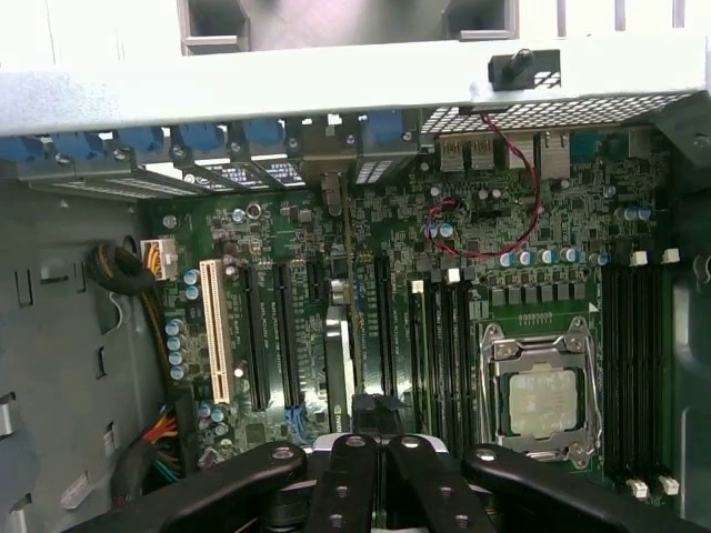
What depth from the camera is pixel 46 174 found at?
6.04 inches

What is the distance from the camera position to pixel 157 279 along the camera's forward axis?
0.241 meters

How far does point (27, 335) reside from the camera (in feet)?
0.536

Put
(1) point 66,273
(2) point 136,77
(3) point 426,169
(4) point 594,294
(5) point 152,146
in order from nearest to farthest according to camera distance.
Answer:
(2) point 136,77 → (5) point 152,146 → (1) point 66,273 → (3) point 426,169 → (4) point 594,294

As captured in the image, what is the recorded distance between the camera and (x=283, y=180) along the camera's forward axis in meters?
0.230

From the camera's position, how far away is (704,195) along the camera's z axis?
0.246 meters

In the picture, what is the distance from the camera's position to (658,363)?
28.0 centimetres

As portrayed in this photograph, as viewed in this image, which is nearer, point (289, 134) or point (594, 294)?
point (289, 134)

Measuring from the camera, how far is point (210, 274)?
25.5cm

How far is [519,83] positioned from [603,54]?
24mm

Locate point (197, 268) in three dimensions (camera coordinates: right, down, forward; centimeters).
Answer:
(-9.6, -0.2, 26.5)

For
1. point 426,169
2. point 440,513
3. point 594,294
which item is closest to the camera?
point 440,513

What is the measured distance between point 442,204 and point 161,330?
18.2cm

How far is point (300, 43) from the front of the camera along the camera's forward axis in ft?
0.895

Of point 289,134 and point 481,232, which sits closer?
point 289,134

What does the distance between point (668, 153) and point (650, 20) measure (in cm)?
9.1

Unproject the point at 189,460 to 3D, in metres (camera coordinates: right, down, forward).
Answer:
(-0.098, 0.112, 0.258)

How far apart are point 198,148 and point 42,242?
83mm

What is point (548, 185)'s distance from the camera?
268mm

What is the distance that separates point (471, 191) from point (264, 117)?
177 mm

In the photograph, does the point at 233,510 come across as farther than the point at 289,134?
No

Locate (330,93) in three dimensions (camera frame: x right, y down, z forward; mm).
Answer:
(-6, -46, 114)

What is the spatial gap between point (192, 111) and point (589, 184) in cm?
24.5
